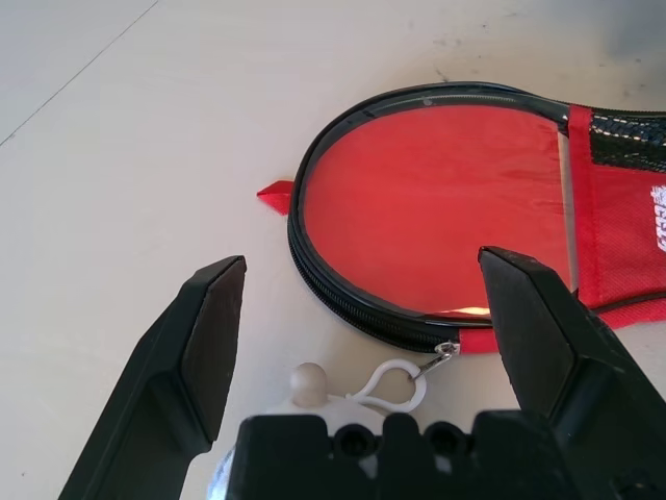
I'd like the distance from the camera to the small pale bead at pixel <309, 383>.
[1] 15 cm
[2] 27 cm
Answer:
1
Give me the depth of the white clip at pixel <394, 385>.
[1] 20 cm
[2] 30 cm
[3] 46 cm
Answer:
1
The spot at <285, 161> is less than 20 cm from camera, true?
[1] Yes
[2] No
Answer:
2
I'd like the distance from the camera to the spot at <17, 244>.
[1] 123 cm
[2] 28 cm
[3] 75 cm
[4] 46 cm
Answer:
2
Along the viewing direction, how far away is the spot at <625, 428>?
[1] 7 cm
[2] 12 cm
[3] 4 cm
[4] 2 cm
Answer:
1
